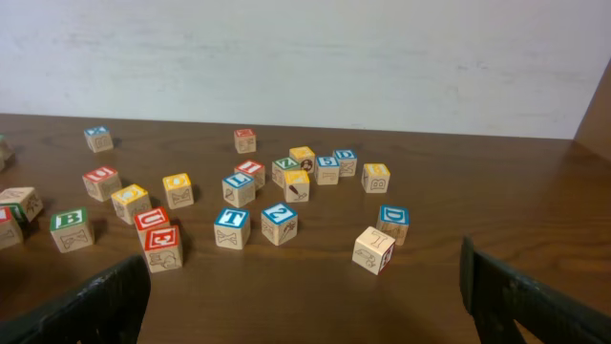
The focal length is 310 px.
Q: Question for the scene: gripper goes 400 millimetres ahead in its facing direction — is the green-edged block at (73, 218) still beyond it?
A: no
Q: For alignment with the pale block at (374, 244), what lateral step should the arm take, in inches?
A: 2.8 inches right
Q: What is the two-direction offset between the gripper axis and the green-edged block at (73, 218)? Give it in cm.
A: 23.7 centimetres left, 10.4 centimetres down
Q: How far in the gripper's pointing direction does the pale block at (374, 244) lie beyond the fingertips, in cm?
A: 17.7 centimetres
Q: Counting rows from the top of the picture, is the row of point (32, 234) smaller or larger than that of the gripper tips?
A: smaller
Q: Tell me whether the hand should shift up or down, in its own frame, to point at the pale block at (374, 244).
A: down
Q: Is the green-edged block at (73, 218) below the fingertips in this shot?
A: no
